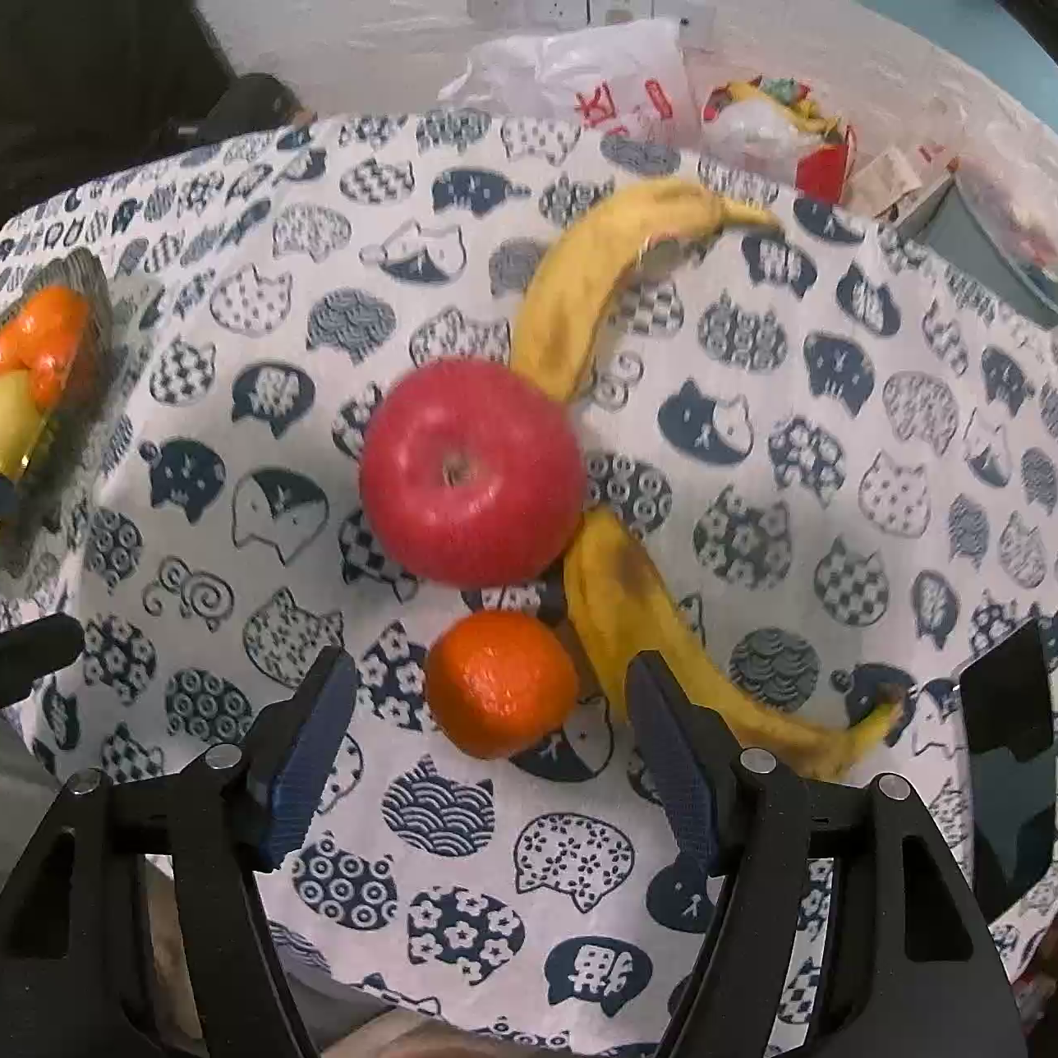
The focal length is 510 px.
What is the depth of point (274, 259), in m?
0.208
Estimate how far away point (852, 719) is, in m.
0.156
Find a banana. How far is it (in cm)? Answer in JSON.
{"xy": [624, 614], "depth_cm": 15.0}
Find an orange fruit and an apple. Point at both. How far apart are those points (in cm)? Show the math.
Orange fruit: pixel (501, 680), depth ≈ 14.0 cm
Apple: pixel (474, 469), depth ≈ 13.3 cm
Offset in the image plane ≈ 5.9 cm
Depth offset = 14.0 - 13.3 = 0.7 cm
Straight-line distance = √(offset in the image plane² + depth offset²) = √(5.9² + 0.7²) = 5.9 cm
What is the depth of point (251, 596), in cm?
18.7
